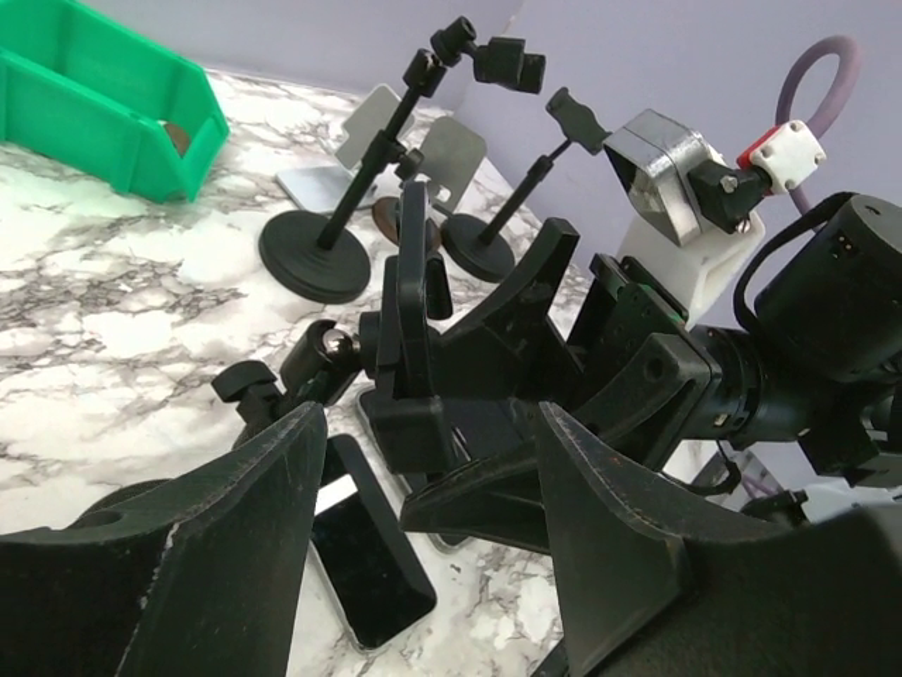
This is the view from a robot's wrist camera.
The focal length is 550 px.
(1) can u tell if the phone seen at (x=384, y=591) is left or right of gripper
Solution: Going by the photo, left.
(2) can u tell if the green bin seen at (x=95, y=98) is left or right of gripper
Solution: Going by the photo, left.
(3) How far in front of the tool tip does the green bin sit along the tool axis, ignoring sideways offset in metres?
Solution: Roughly 0.318 meters ahead of the tips.
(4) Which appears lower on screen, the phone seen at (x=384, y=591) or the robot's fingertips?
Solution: In the image, the phone seen at (x=384, y=591) appears lower than the robot's fingertips.
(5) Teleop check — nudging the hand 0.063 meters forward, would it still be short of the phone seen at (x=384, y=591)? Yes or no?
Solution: no
